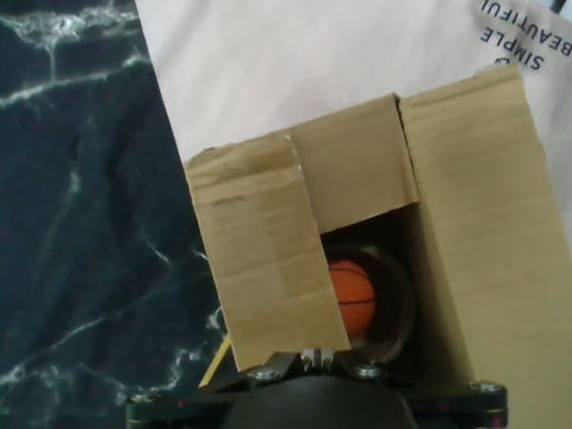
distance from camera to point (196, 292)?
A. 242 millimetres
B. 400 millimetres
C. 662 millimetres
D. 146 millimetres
B.
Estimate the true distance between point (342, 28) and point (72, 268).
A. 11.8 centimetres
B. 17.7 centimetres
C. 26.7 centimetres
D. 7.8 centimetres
C.
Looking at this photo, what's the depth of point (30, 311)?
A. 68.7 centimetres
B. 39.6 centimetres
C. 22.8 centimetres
B.
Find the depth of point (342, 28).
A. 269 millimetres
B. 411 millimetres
B.
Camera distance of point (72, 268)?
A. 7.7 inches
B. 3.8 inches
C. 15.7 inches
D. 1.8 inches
C.
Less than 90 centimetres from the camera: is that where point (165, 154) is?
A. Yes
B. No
A.
